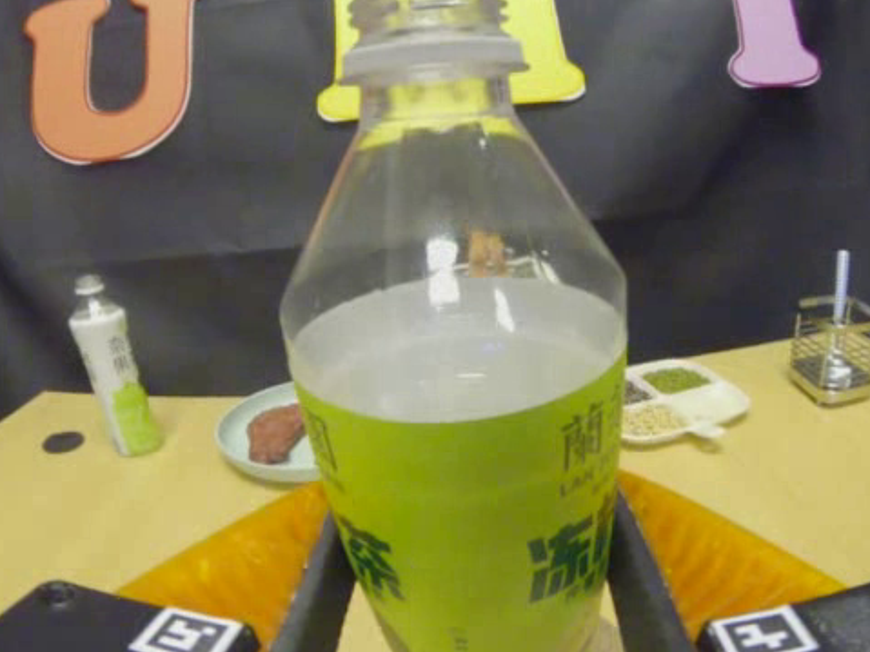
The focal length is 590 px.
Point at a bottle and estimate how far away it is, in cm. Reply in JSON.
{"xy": [456, 336], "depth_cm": 8.2}
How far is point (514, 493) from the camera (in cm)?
8.2
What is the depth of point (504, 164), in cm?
9.1
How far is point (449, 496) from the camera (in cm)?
8.1
